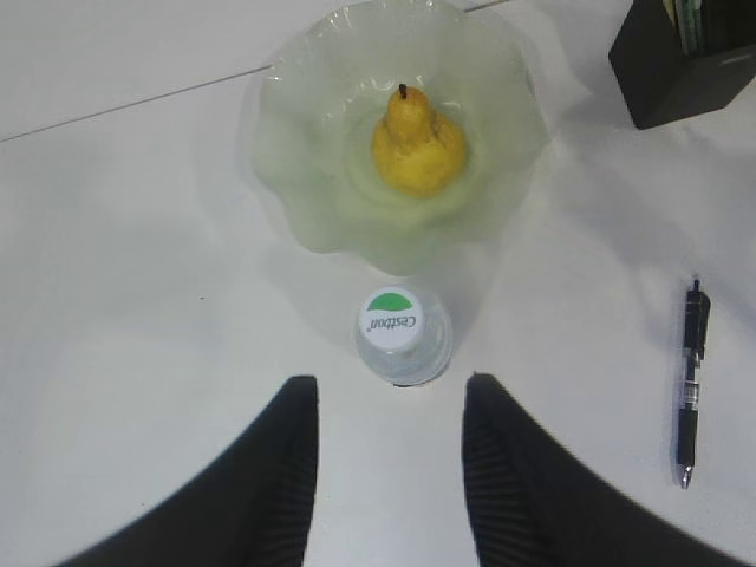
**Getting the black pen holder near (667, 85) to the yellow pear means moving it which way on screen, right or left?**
Left.

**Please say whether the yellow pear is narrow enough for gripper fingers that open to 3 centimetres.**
Nope.

